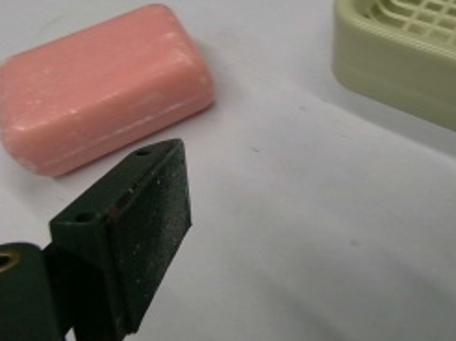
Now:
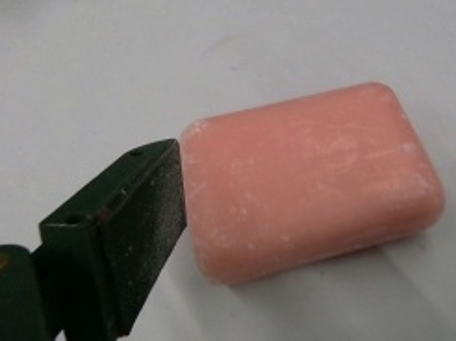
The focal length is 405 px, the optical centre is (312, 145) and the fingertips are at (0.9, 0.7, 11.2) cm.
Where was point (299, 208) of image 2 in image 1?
[83, 91]
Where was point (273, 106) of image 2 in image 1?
[69, 36]
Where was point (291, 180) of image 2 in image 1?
[77, 75]
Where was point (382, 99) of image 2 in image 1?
[156, 11]
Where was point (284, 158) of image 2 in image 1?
[74, 64]
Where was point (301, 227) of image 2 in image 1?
[84, 101]
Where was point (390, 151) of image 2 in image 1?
[157, 40]
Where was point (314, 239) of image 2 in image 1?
[97, 110]
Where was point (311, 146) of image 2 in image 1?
[94, 51]
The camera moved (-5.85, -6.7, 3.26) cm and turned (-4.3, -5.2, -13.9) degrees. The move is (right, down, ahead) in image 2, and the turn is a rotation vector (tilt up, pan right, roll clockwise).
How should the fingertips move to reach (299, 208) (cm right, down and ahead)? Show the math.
Same point in image 1: (83, 91)
Lens distortion: small
With the camera's turn undone = (83, 91) rotated by (4.3, 5.2, 13.9) degrees = (148, 15)
Disparity in y = 15 - 208 = -193 px
Pixels from centre = 15 - 145 = -130 px
Depth = (focal length × move down - pixels from centre × move ahead) / disparity = (405 × (-6.7) - (-130) × 3.26) / (-193) = (-2713.5 - (-423.8)) / (-193) = -2289.7 / (-193) = 11.9 cm
Right of the camera = (x - centre x) × depth / focal length = (299 - 312) × 11.9 / 405 = -0.4 cm
Down from the camera = (y - centre y) × depth / focal length = (208 - 145) × 11.9 / 405 = 1.9 cm
From the fingertips = (right, down, depth) - fingertips = (-0.4, 1.9, 11.9) - (0.9, 0.7, 11.2) = (-1.3, 1.2, 0.7) cm
Would the fingertips close on that exact spot? maybe
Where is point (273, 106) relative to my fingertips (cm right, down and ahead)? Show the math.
Same point in image 1: (69, 36)
Lens distortion: small
With the camera's turn undone = (69, 36) rotated by (4.3, 5.2, 13.9) degrees = (146, -42)
Disparity in y = -42 - 106 = -148 px
Pixels from centre = -42 - 145 = -187 px
Depth = (focal length × move down - pixels from centre × move ahead) / disparity = (405 × (-6.7) - (-187) × 3.26) / (-148) = (-2713.5 - (-609.62)) / (-148) = -2103.88 / (-148) = 14.2 cm
Right of the camera = (x - centre x) × depth / focal length = (273 - 312) × 14.2 / 405 = -1.4 cm
Down from the camera = (y - centre y) × depth / focal length = (106 - 145) × 14.2 / 405 = -1.4 cm
From the fingertips = (right, down, depth) - fingertips = (-1.4, -1.4, 14.2) - (0.9, 0.7, 11.2) = (-2.3, -2.1, 3.0) cm
Would the fingertips close on that exact spot? no
